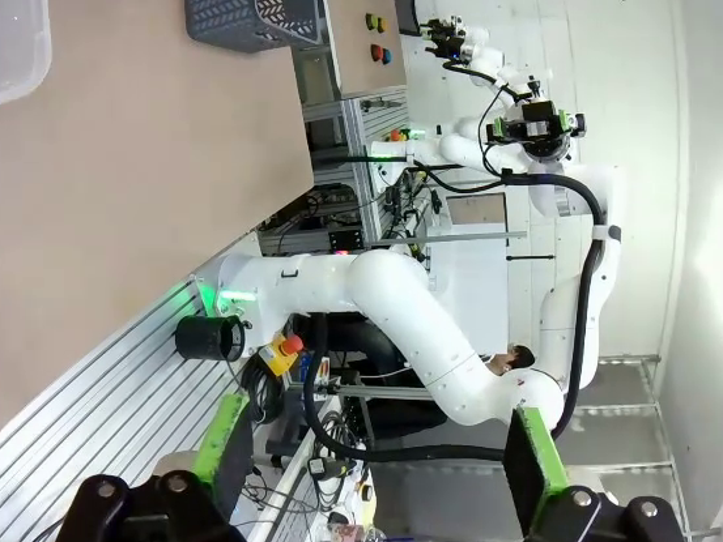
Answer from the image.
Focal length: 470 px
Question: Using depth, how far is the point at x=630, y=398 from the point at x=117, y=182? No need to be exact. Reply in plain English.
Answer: Going straight from the point at x=630, y=398 to the point at x=117, y=182 covers 361 cm.

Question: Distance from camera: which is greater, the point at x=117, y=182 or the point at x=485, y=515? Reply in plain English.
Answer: Of the two, the point at x=117, y=182 and the point at x=485, y=515, the farther is the point at x=485, y=515.

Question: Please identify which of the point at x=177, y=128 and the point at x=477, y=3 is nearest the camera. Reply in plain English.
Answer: Of the two, the point at x=177, y=128 and the point at x=477, y=3, the one nearest the camera is the point at x=177, y=128.

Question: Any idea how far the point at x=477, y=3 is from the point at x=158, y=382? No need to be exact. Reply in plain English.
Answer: The Euclidean distance from the point at x=477, y=3 to the point at x=158, y=382 measures 310 cm.

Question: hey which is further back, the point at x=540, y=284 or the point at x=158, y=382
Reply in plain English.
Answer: Between the point at x=540, y=284 and the point at x=158, y=382, the more distant from the lens is the point at x=540, y=284.

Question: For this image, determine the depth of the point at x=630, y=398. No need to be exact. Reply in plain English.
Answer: From the viewpoint of this photo, the point at x=630, y=398 is 307 cm away.

